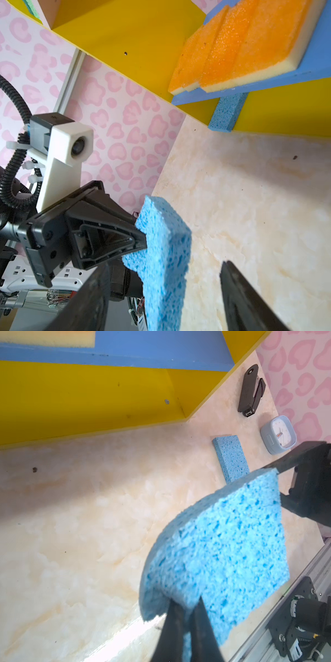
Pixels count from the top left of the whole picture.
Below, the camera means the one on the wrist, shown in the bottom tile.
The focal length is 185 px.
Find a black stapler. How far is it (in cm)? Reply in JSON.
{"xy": [250, 392], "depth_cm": 49.0}
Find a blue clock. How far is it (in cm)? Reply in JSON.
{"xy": [278, 433], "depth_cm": 51.0}
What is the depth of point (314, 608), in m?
0.394
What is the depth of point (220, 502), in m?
0.095
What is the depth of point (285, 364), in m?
0.607
